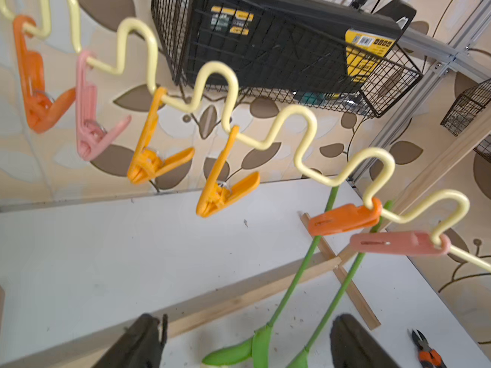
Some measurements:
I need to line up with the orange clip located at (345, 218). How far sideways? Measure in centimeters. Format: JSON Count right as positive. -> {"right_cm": 6.9}
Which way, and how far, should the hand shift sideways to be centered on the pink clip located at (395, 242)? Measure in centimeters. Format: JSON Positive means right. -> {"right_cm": 10.8}
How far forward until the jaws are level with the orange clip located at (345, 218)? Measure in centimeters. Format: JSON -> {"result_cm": 8.5}
